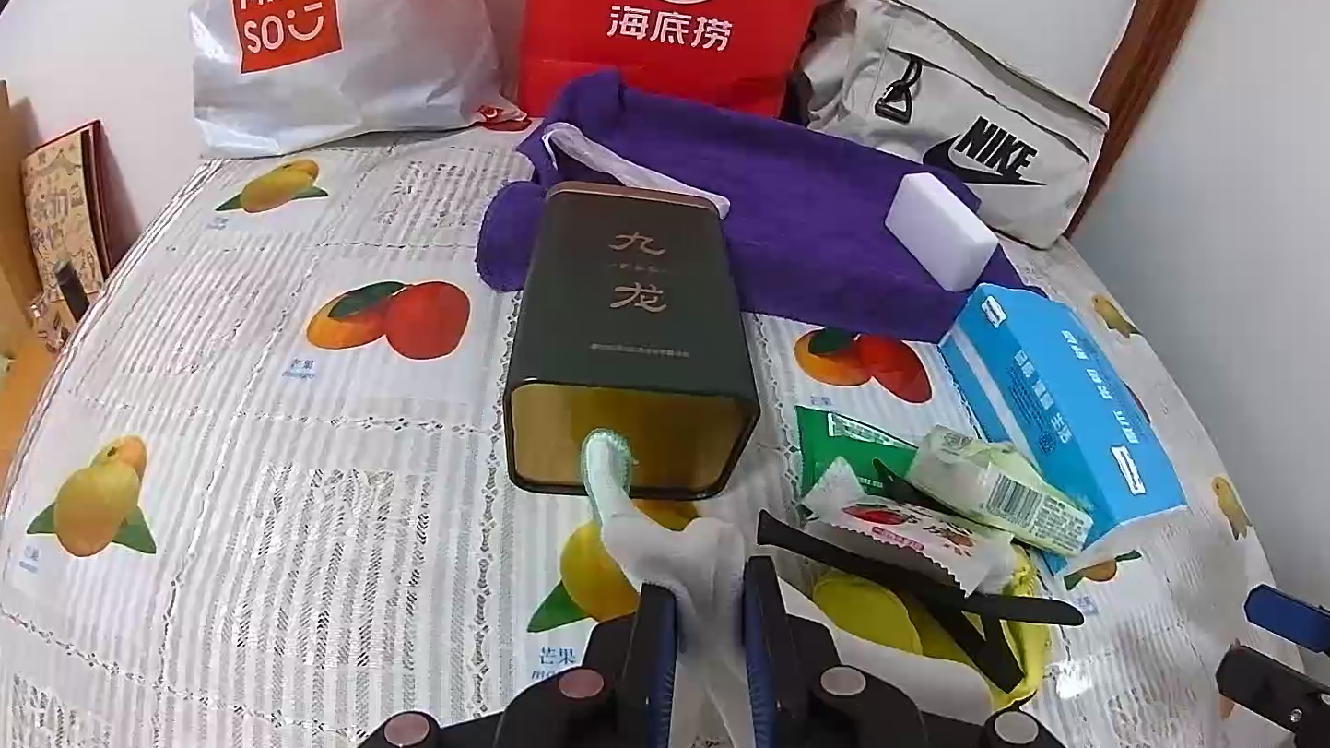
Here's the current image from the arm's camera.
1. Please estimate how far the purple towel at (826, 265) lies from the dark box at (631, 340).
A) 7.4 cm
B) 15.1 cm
B
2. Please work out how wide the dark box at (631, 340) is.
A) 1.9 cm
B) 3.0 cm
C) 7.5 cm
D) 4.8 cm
C
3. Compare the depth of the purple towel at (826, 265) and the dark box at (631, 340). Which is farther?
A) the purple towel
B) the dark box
A
